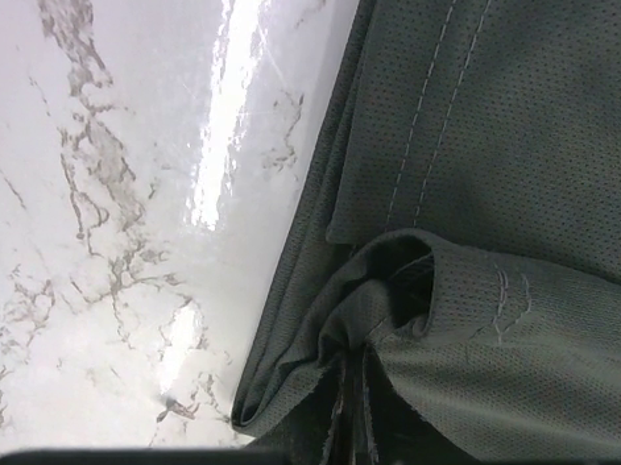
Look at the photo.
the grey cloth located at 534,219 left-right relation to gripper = right
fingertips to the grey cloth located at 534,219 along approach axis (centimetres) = 1.3
